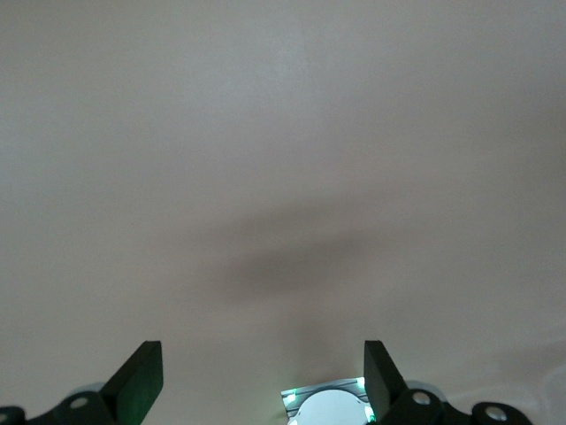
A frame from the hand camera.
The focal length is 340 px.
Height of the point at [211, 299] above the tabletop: 0.0 inches
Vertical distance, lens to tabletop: 23.1 inches
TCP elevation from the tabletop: 17.4 inches
